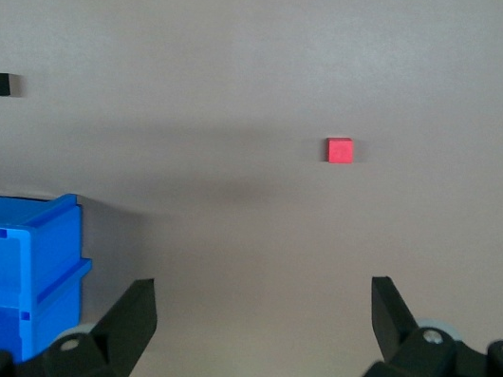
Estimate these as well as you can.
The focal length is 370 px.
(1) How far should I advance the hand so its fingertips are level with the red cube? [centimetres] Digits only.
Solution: 39.2
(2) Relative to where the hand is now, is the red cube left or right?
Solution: right
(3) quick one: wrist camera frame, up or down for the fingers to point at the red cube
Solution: up
